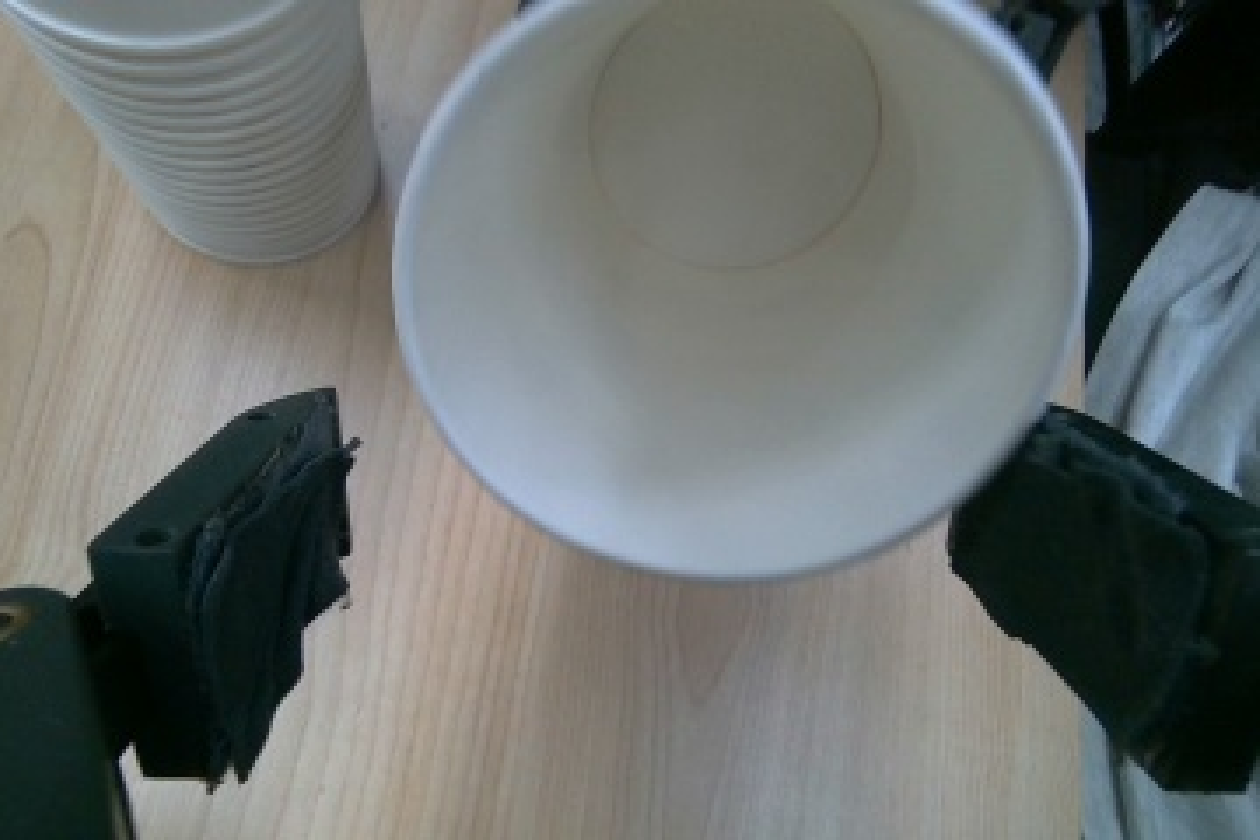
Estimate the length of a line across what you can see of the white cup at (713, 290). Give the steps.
Actual size ≈ 7.4 cm
Opposite edges: (397, 290), (1083, 290)
Apparent size = 1083 - 397 = 686 px
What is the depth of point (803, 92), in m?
0.124
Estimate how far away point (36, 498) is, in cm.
20.7
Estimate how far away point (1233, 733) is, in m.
0.070
